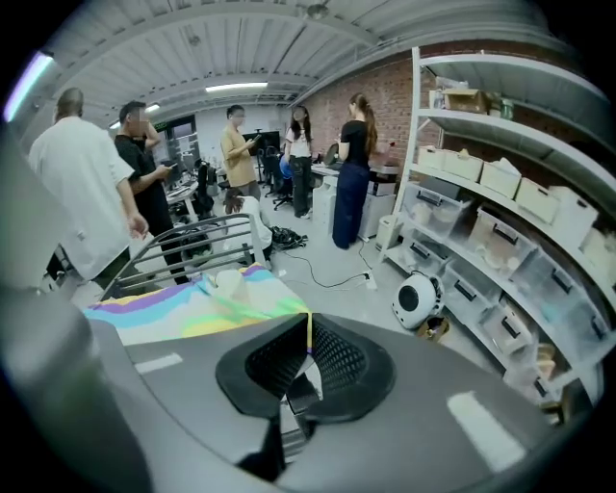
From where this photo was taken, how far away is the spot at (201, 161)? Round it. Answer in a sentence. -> The spot at (201, 161) is at a depth of 65 inches.
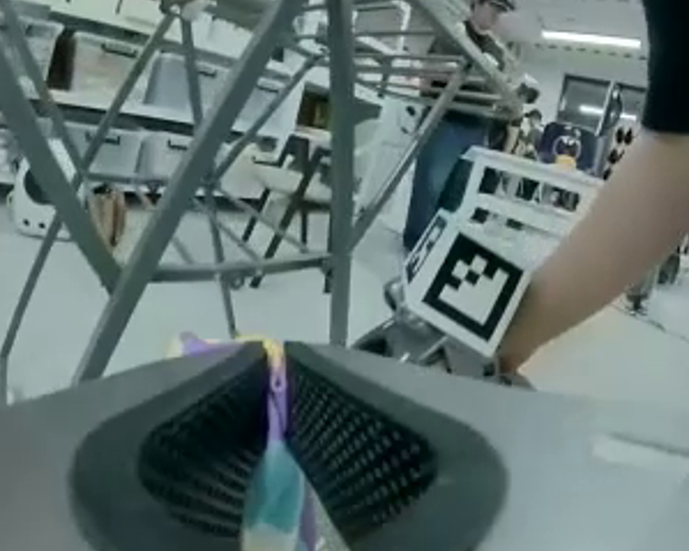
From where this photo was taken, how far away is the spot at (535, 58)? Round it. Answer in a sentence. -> The spot at (535, 58) is at a depth of 192 inches.
